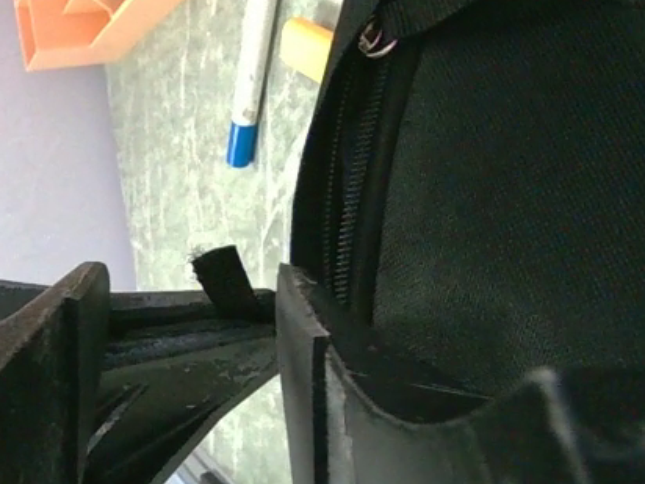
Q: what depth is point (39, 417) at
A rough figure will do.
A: 10 cm
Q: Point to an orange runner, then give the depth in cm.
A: orange runner not found
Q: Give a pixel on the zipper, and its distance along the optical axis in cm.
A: (342, 187), 18 cm
